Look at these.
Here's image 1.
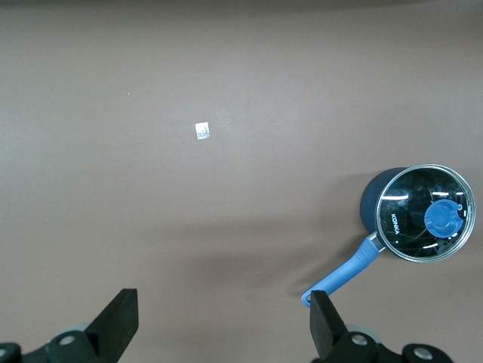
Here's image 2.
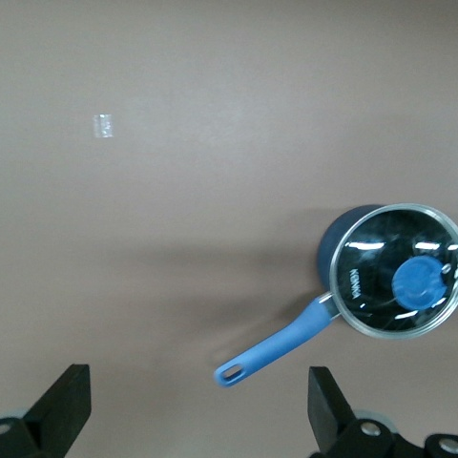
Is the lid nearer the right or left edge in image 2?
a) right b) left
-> a) right
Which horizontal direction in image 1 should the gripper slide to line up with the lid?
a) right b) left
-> a) right
